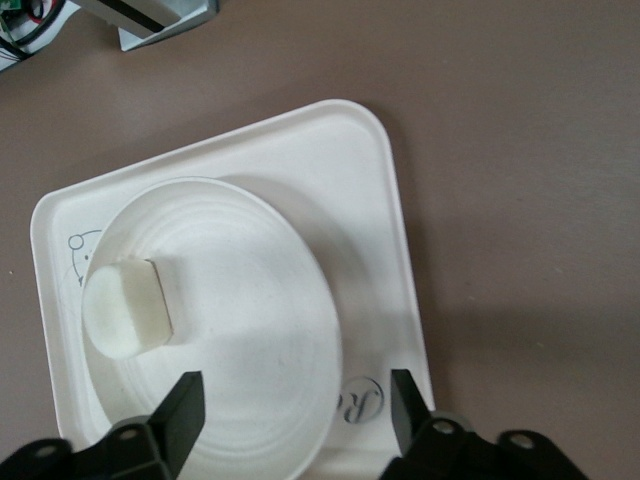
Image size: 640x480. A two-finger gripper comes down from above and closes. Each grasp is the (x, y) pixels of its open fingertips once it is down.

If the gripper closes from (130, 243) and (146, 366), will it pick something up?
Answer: Yes

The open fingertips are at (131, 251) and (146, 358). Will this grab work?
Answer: Yes

